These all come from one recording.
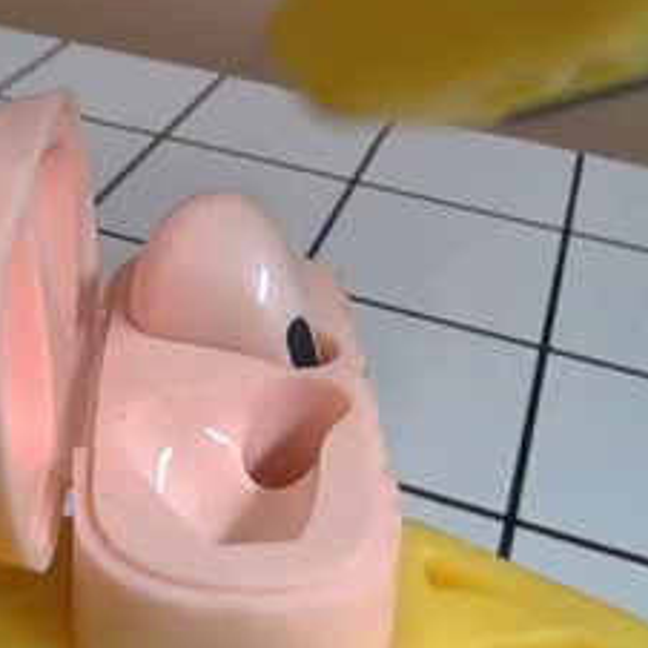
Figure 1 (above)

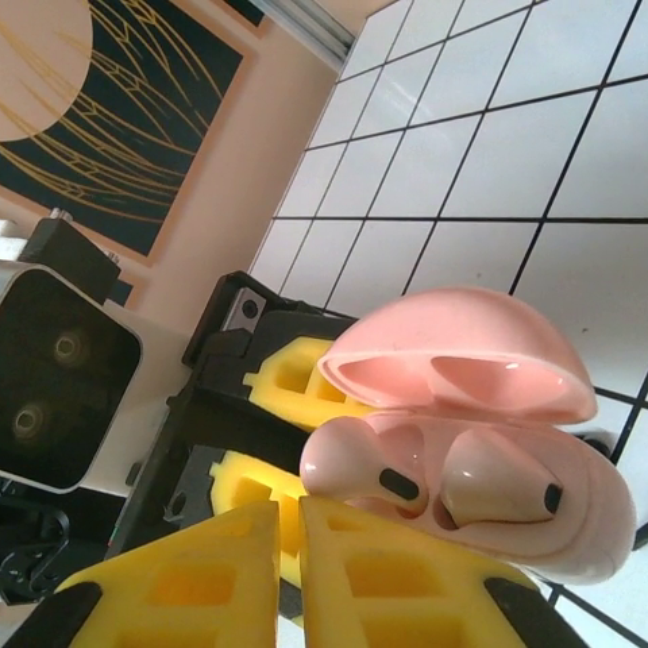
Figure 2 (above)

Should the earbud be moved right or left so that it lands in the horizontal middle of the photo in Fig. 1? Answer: right
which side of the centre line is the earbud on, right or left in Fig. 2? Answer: right
